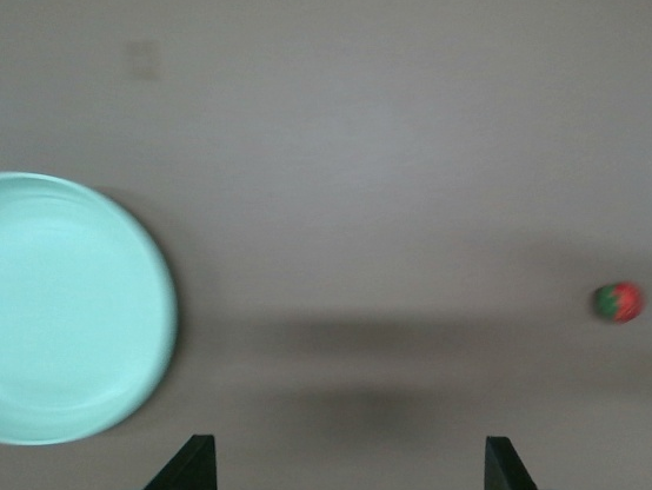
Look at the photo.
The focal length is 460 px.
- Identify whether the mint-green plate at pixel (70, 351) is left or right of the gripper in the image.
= left
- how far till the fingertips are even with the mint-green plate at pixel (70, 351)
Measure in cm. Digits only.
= 18.5
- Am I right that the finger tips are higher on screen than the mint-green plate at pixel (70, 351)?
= no
